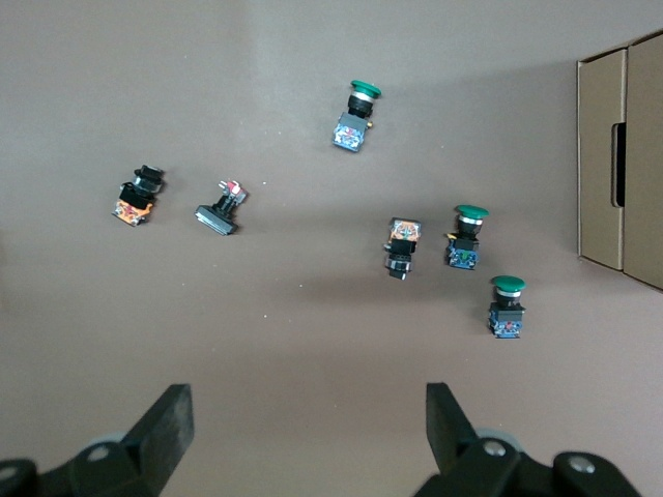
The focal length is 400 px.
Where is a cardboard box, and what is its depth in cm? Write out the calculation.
Pixel: (620, 80)
Edges: (620, 46), (620, 269)
Apparent span = 269 − 46 = 223 px
Actual span ≈ 23.3 cm
Depth = focal length × actual span / apparent span = 400 × 23.3 / 223 = 41.8 cm
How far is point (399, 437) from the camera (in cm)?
59.6
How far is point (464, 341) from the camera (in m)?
0.557
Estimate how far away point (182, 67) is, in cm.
48.9
